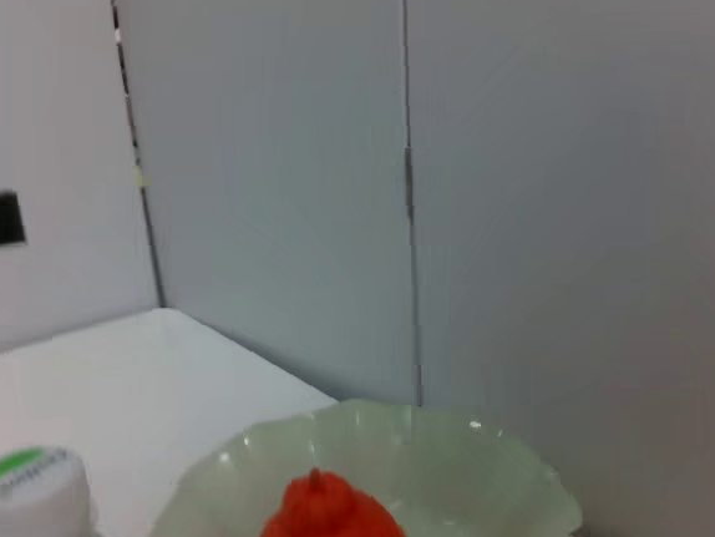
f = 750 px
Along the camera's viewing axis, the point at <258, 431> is 514mm out.
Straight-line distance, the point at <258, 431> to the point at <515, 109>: 271mm.
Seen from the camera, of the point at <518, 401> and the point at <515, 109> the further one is the point at <518, 401>.
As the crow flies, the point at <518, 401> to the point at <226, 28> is 367mm.
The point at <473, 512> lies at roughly 447mm from the camera.
